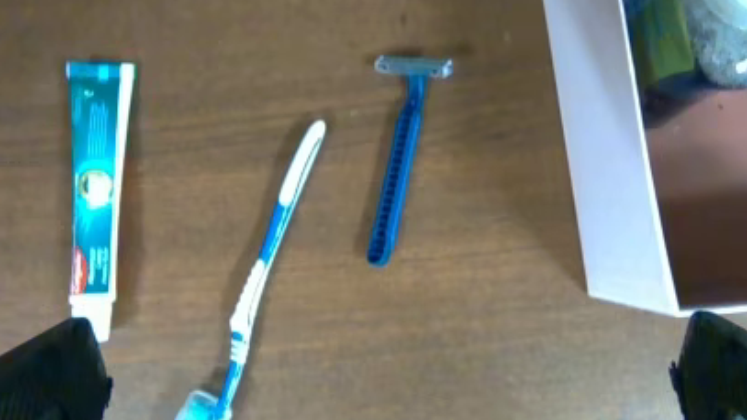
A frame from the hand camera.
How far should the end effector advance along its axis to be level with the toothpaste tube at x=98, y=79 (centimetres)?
around 23 centimetres
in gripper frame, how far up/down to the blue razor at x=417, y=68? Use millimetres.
down: 39 millimetres
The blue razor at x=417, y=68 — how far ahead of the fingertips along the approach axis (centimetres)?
around 24 centimetres
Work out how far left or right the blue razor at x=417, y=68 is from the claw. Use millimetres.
right: 12 millimetres
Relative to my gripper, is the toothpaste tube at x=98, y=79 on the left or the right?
left
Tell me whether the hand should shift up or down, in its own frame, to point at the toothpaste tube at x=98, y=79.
down
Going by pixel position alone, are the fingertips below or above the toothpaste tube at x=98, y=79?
below
